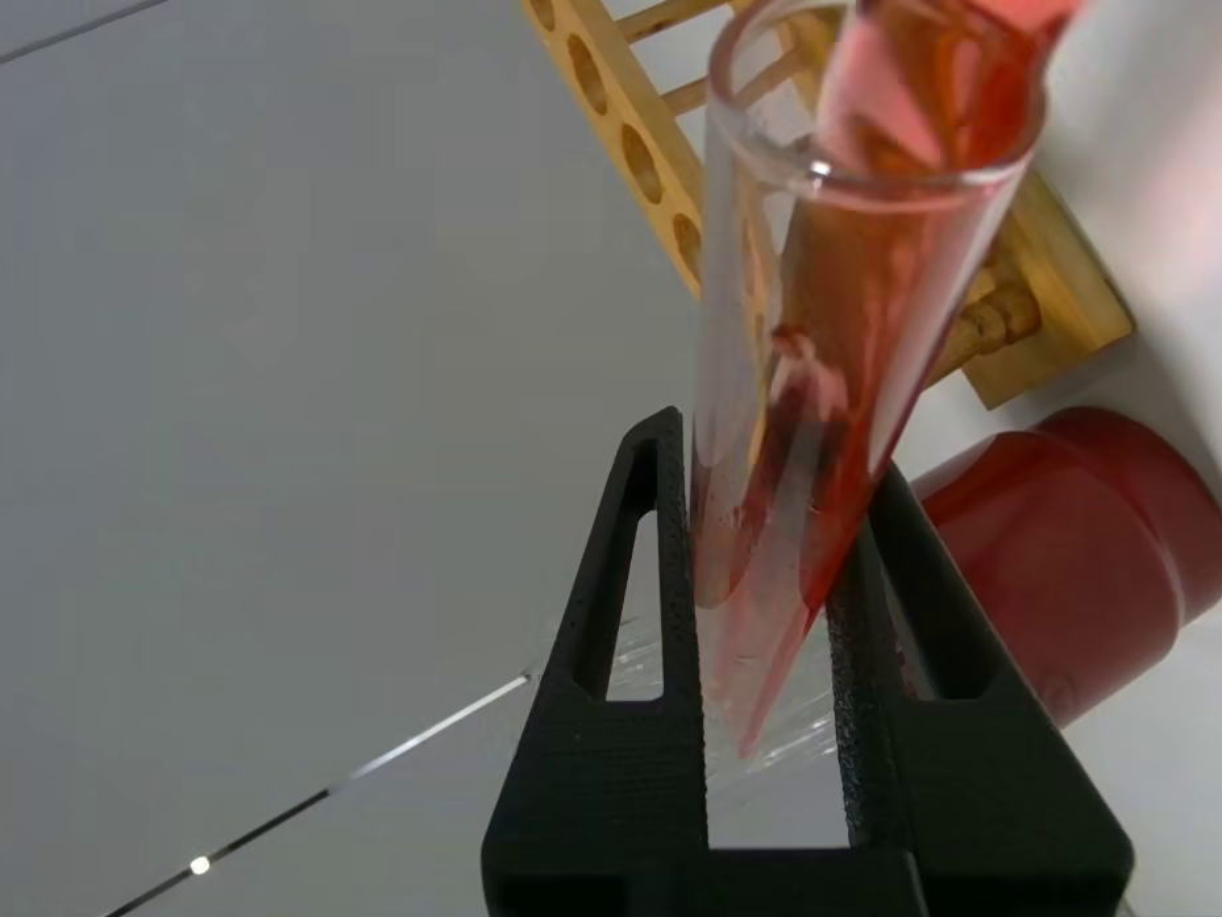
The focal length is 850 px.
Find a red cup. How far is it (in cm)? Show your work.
Position in the image: (1076, 515)
Edge pixels: (1025, 431), (1161, 658)
Apparent span = √((1161 - 1025)² + (658 - 431)²) = 265 px
Actual span ≈ 7.1 cm
Depth = focal length · actual span / apparent span = 850 · 7.1 / 265 = 22.8 cm
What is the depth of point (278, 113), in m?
0.434
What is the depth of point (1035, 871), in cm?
6.5
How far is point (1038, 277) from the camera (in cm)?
22.5
